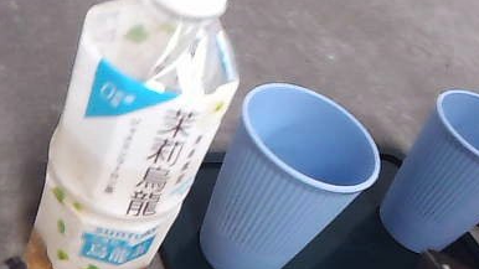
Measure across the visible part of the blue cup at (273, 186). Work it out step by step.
Actual size: about 7.2 cm
Endpoints: (221, 169), (342, 209)
Apparent size = sqrt((342 - 221)^2 + (209 - 169)^2) = 127 px
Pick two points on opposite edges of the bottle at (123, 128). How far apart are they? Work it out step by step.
Actual size: about 5.8 cm
Endpoints: (63, 111), (205, 151)
Apparent size = sqrt((205 - 63)^2 + (151 - 111)^2) = 148 px
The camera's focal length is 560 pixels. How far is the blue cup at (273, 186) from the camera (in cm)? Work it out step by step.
Depth = focal length * actual size / apparent size = 560 * 7.2 / 127 = 31.7 cm
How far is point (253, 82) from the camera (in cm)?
54.3
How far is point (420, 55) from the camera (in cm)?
72.1
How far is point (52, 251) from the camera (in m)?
0.264
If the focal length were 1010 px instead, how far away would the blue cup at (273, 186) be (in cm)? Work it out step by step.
Depth = focal length * actual size / apparent size = 1010 * 7.2 / 127 = 57.3 cm
